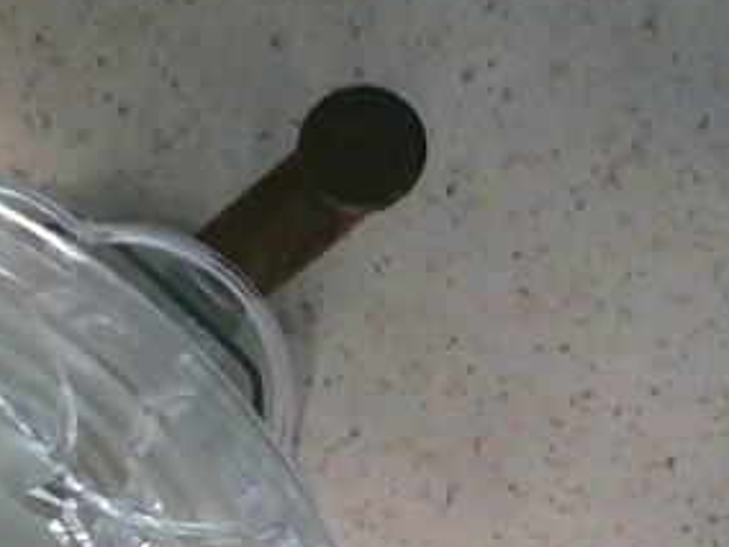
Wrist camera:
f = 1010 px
Q1. How far does the camera sit from the surface at <317, 314>?
(A) 50.4cm
(B) 103.6cm
(C) 213.0cm
(D) 24.5cm
A1. (D) 24.5cm

Q2. What depth does the camera see the wooden handle at <319, 181> at?
(A) 15.1cm
(B) 8.0cm
A2. (A) 15.1cm

Q3. What's the depth to the surface at <720, 163>?
(A) 173.8cm
(B) 90.8cm
(C) 47.4cm
(D) 24.8cm
A3. (D) 24.8cm

